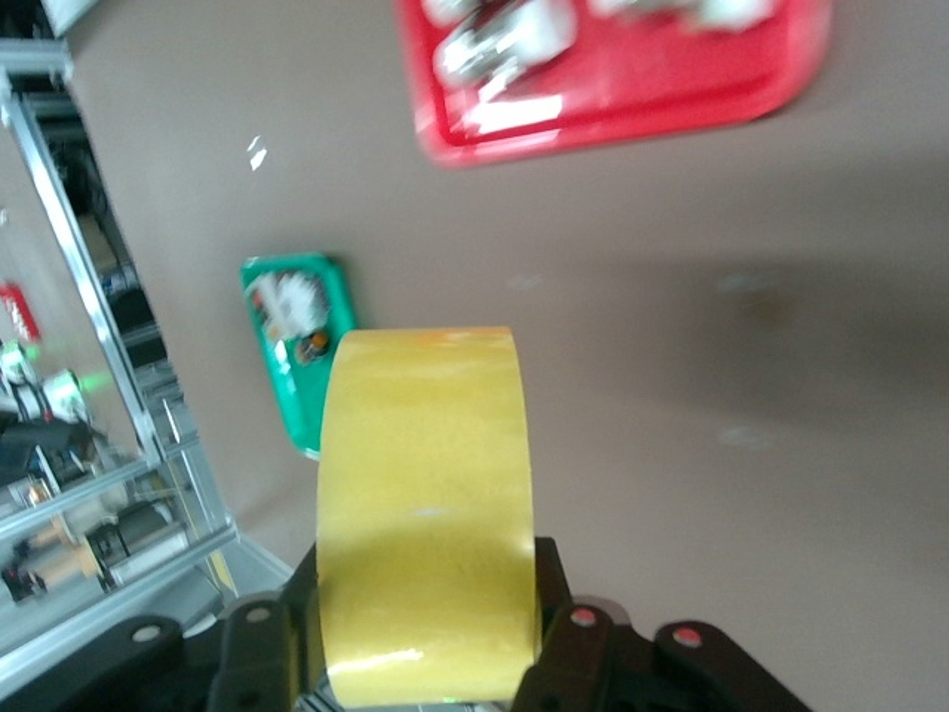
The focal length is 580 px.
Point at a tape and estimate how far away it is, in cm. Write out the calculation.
Pixel: (423, 490)
Edges: (318, 520), (531, 511)
Apparent size = sqrt((531 - 318)^2 + (520 - 511)^2) = 213 px
Real size ≈ 5.0 cm
Distance = focal length * real size / apparent size = 580 * 5.0 / 213 = 13.6 cm
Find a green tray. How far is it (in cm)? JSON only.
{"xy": [298, 384], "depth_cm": 94.5}
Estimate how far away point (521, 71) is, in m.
0.453
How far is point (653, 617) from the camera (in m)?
0.609
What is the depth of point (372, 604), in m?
0.130
